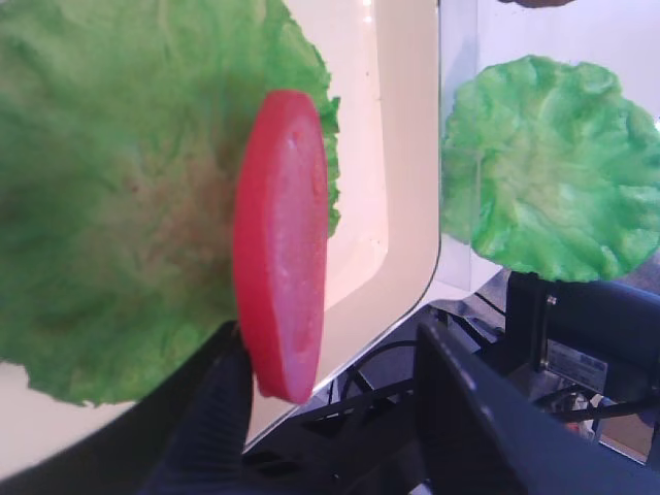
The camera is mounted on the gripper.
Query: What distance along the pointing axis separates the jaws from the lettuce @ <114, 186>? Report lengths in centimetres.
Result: about 1.9 cm
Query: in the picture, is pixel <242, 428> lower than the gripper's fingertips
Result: yes
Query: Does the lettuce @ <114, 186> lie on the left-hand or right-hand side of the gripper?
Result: left
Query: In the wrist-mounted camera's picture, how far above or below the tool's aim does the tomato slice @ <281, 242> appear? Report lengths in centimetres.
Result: 2.9 cm up
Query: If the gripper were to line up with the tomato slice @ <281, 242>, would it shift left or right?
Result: left
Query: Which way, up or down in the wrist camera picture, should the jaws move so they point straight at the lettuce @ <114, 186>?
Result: up
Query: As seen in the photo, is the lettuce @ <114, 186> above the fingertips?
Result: yes
